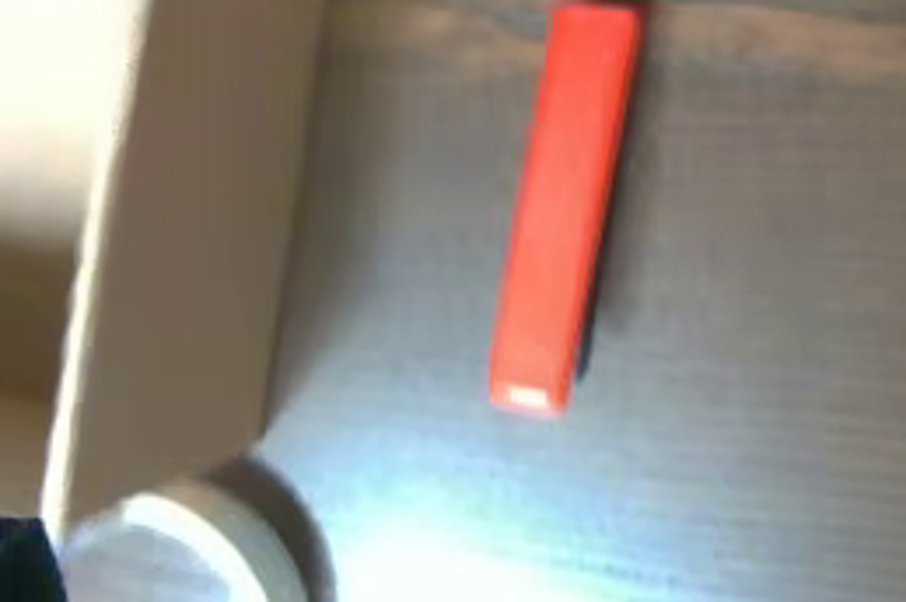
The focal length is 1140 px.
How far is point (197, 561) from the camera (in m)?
0.324
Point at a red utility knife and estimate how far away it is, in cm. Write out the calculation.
Pixel: (596, 29)
Edge pixels: (523, 412), (602, 0)
Size in pixels = sqrt((602 - 523)**2 + (412 - 0)**2) = 420 px
Physical size ~ 10.4 cm
Distance from the camera = focal length * physical size / size in pixels = 1140 * 10.4 / 420 = 28.2 cm
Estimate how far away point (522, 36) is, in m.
0.315
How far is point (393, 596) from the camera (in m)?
0.317
